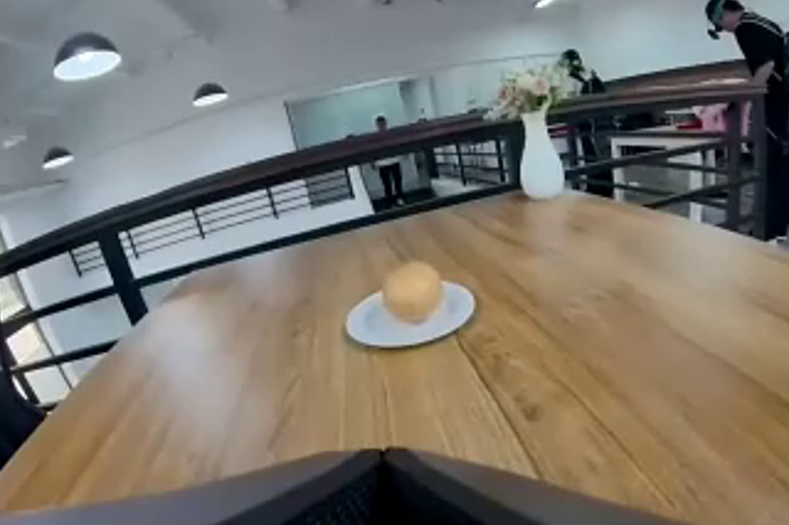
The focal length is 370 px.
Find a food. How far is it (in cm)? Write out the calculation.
Location: (415, 289)
Endpoints: (392, 313), (435, 269)
Span in the image = sqrt((435 - 392)^2 + (313 - 269)^2) = 62 px
Physical span: about 6.9 cm
Distance = focal length * physical span / span in the image = 370 * 6.9 / 62 = 41.2 cm
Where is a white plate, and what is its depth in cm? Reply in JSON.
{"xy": [371, 324], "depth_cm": 43.9}
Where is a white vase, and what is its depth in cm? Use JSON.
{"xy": [541, 166], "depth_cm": 82.8}
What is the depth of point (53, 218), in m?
5.048
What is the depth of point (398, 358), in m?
0.375
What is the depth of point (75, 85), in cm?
451.1
